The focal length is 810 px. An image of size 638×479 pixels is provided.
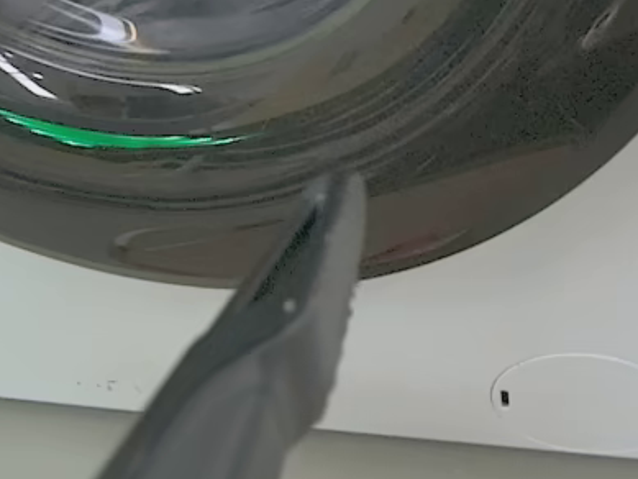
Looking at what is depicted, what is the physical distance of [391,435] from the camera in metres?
0.563

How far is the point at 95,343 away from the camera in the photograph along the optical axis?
57.0 cm

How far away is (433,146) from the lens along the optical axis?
31.8cm

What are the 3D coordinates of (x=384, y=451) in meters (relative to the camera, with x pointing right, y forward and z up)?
(0.046, 0.585, -0.147)

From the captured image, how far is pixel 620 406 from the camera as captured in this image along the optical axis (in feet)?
1.528

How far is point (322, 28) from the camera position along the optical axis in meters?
0.331

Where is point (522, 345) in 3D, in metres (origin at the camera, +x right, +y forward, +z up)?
(0.112, 0.449, -0.060)

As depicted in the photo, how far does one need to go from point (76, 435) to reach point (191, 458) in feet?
2.016

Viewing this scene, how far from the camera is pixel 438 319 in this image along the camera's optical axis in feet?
1.478

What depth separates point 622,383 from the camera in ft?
1.470

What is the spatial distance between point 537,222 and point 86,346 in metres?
0.328

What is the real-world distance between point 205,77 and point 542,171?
162 millimetres

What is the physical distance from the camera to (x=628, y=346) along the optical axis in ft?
1.388

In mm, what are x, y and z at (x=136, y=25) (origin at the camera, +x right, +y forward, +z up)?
(-84, 396, 100)

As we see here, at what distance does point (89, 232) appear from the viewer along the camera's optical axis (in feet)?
1.387

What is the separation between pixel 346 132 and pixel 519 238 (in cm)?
10.6

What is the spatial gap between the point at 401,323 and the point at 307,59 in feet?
0.600
